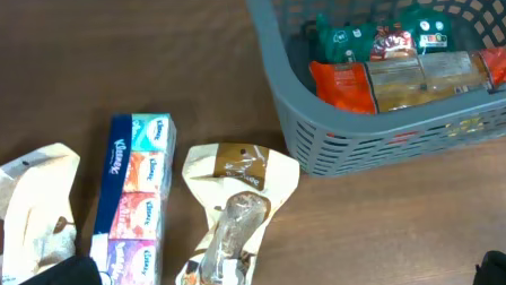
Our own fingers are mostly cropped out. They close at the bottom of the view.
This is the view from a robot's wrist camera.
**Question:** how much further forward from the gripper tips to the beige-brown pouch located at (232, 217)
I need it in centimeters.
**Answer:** approximately 29.2 cm

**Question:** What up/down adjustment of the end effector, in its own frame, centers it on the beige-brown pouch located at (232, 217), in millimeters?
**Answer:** 206 mm down

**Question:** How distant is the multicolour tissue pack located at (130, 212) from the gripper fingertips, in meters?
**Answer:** approximately 0.387 m

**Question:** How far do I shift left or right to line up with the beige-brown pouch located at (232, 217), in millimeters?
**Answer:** 82 mm to the left

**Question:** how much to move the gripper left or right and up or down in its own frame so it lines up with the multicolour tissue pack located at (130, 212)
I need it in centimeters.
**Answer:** 19.7 cm to the left; 18.6 cm down

